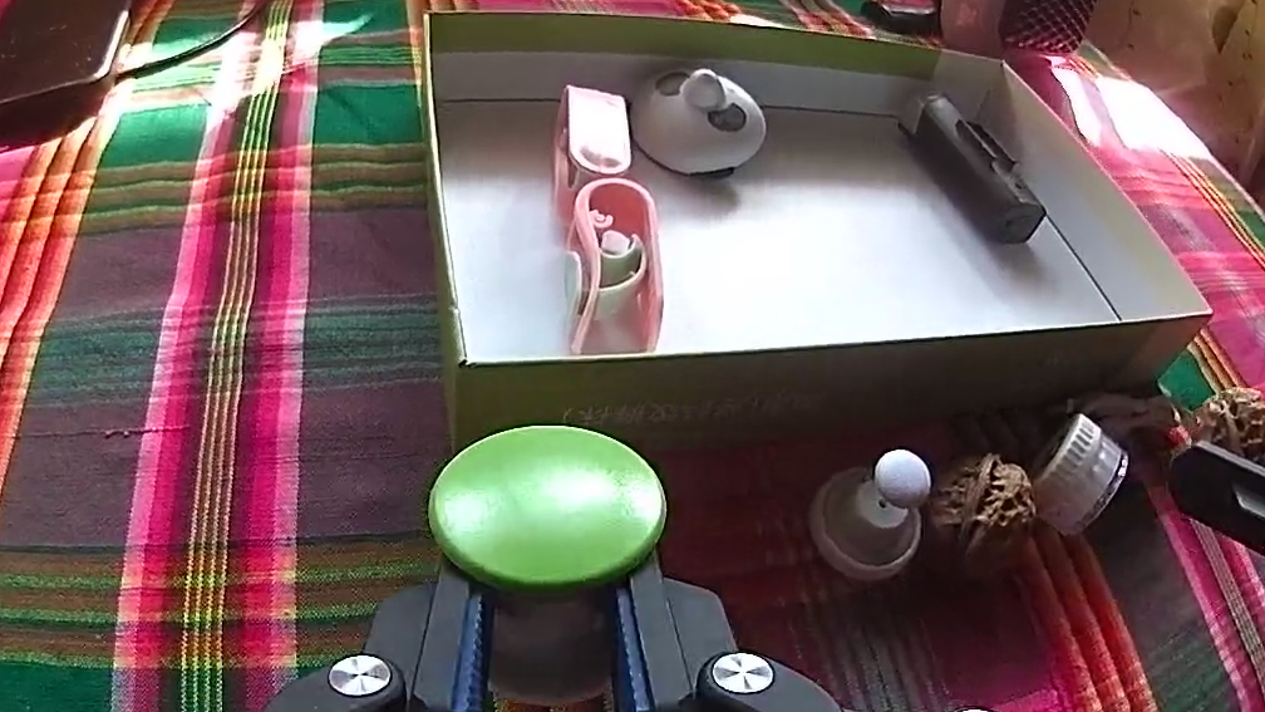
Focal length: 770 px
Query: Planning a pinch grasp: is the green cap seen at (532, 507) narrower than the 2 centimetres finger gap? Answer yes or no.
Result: no
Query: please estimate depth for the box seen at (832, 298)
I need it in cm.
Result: about 21.3 centimetres
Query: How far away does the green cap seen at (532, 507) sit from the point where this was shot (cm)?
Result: about 10.5 centimetres
